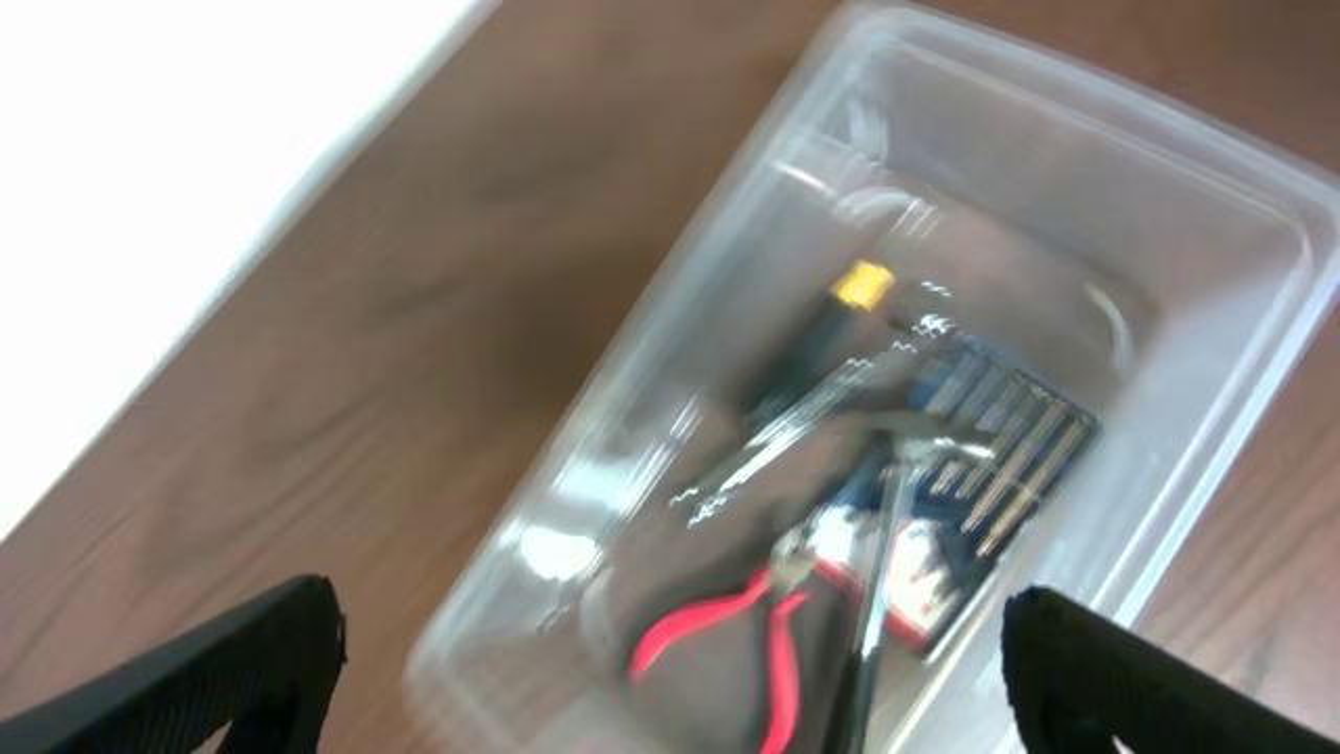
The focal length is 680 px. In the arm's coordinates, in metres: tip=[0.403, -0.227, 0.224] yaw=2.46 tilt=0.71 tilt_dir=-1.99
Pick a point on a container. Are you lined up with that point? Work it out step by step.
Container: pixel (1127, 248)
Where the gripper would land if it went straight down: (779, 558)
Gap right in the picture ≈ 0.152 m
Gap up in the picture ≈ 0.130 m
Picture right, in the arm's axes = (cos(yaw), sin(yaw)) = (cos(2.46), sin(2.46)) = (-0.777, 0.630)
Picture up, in the arm's axes = (-sin(yaw), cos(yaw)) = (-0.630, -0.777)
Move = gap right · picture right + gap up · picture up = 0.152 · (-0.777, 0.630) + 0.130 · (-0.630, -0.777) = (-0.200, -0.005) m
New position = tip + move = (0.403, -0.227) + (-0.200, -0.005) = (0.203, -0.232) m
Distance to move = √((-0.200)² + (-0.005)²) = 0.200 m
Lined up (within 0.02 m)? 0.200 ≥ 0.02, so no
